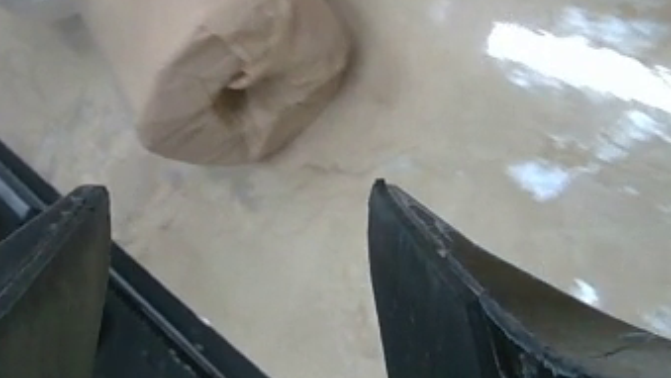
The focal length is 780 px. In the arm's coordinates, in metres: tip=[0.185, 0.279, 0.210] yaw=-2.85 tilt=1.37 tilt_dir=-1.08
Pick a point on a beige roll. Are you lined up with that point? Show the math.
Beige roll: pixel (224, 48)
Where the gripper would land if it went straight down: (611, 315)
Error right in the picture ≈ -0.110 m
Error up in the picture ≈ 0.116 m
Picture right, in the arm's axes = (cos(yaw), sin(yaw)) = (cos(-2.85), sin(-2.85)) = (-0.958, -0.287)
Picture up, in the arm's axes = (-sin(yaw), cos(yaw)) = (0.287, -0.958)
Move = error right · picture right + error up · picture up = -0.110 · (-0.958, -0.287) + 0.116 · (0.287, -0.958) = (0.139, -0.080) m
Target = tip + move = (0.185, 0.279) + (0.139, -0.080) = (0.324, 0.199) m
Length of the move = √(0.139² + (-0.080)²) = 0.160 m
Lined up (within 0.02 m)? 0.160 ≥ 0.02, so no
